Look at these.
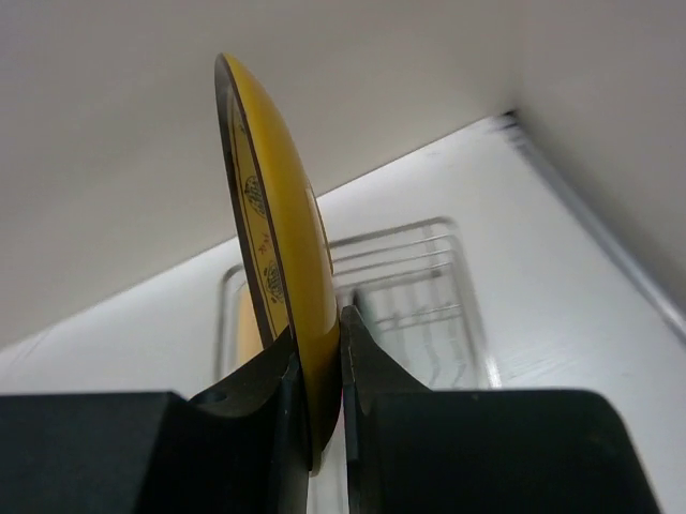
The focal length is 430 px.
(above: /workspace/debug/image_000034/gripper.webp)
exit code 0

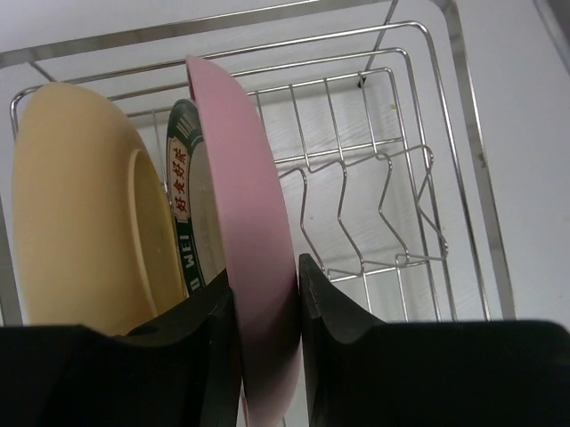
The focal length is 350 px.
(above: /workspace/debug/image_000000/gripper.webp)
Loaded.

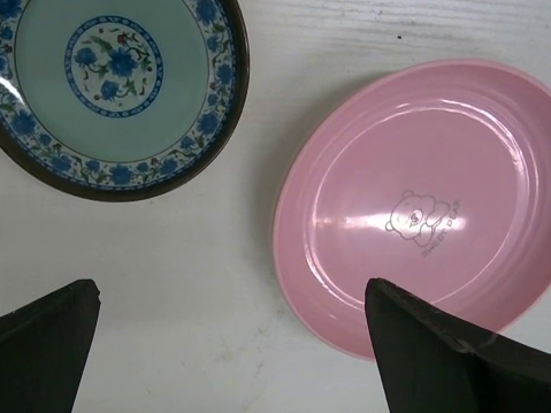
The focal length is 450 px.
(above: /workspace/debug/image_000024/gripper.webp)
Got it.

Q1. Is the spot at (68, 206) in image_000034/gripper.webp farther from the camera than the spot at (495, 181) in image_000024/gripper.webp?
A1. Yes

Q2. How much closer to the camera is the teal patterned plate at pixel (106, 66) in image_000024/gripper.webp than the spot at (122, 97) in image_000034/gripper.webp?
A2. 9 in

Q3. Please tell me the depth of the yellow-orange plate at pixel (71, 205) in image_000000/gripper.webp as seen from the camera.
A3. 5 in

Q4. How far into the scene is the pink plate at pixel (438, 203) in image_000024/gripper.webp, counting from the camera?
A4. 12 in

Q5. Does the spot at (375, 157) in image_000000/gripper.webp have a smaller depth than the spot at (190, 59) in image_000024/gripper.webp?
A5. No

